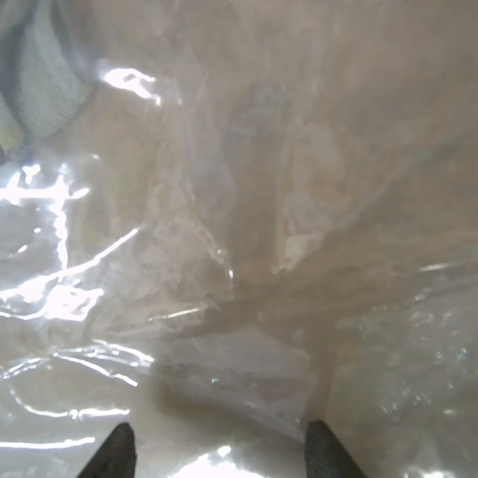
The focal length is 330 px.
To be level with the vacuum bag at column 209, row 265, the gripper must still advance 2.6 cm.
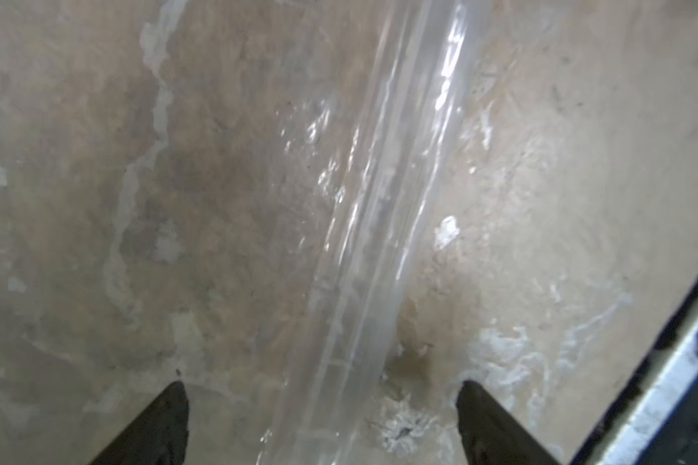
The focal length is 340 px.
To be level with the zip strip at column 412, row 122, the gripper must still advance 4.6 cm.
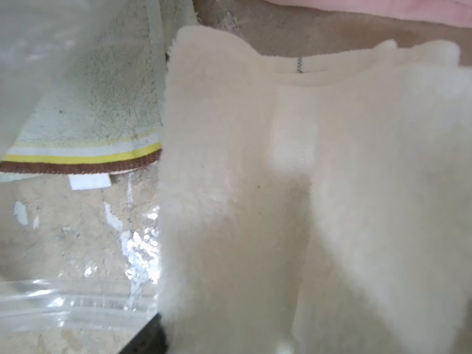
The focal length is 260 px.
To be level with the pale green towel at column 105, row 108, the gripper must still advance 7.3 cm.
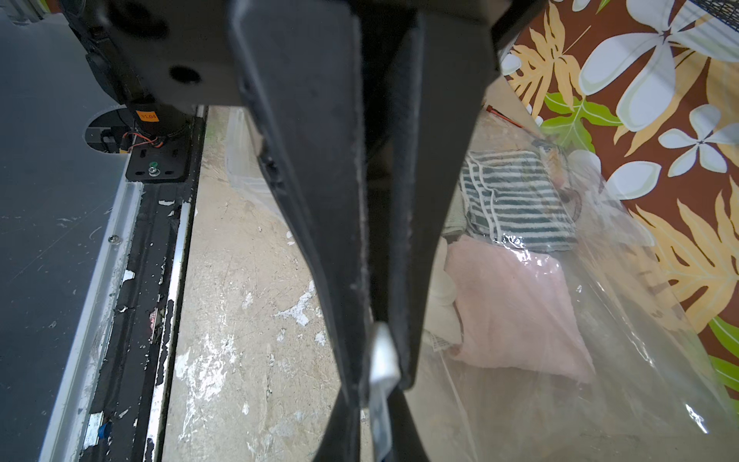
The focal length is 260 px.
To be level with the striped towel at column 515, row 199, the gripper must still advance 34.6 cm.
